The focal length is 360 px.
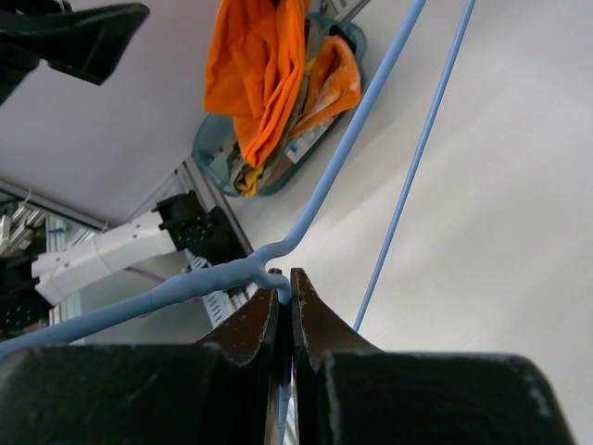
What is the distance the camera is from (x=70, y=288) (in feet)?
1.755

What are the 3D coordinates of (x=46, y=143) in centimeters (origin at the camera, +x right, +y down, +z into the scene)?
(-49.1, -16.2, 70.6)

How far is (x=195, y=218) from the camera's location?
57.6cm

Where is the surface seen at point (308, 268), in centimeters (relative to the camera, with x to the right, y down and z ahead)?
(1.8, 6.8, 58.0)

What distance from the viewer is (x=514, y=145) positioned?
0.475m

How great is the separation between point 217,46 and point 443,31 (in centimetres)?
39.1

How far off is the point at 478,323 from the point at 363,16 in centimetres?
62.9

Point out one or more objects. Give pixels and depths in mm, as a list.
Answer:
- teal plastic basket (211, 159): 732 mm
- trousers (255, 74): 496 mm

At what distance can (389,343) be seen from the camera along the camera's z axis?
468 millimetres

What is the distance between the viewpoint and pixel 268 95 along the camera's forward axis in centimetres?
50.3

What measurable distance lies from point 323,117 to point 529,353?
0.405m

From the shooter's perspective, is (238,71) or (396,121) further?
(396,121)

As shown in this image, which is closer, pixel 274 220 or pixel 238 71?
pixel 238 71

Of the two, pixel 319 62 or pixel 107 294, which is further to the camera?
pixel 107 294

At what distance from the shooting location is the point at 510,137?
48.2cm

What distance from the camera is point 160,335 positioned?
0.707 meters

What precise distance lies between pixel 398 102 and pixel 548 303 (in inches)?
14.74

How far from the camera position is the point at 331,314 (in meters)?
0.095
